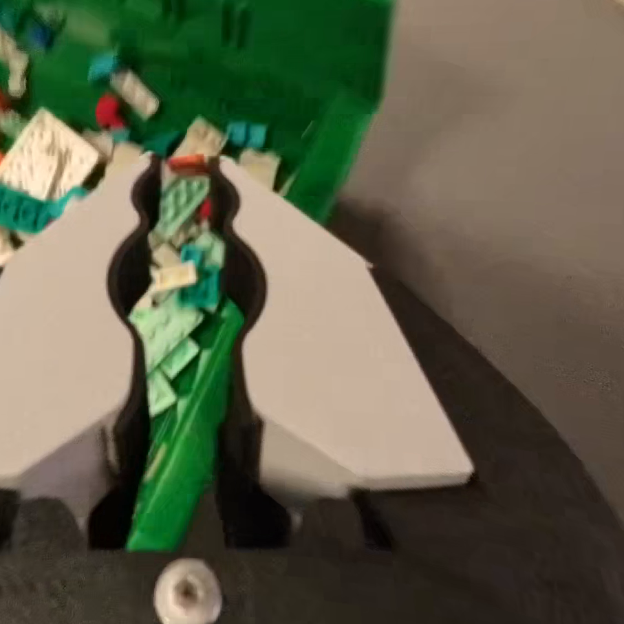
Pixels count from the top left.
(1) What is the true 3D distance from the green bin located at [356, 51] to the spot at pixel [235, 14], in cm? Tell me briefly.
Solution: That's roughly 4.1cm.
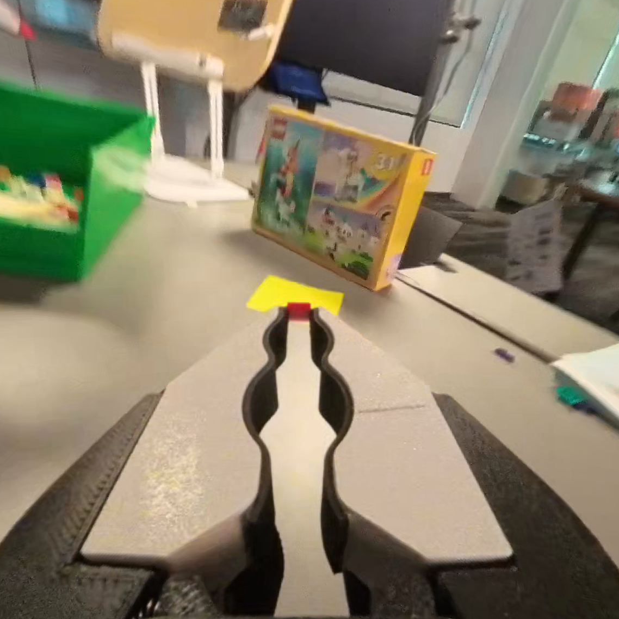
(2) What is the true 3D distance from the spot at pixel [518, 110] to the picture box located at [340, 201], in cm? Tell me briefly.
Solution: That's roughly 525.7cm.
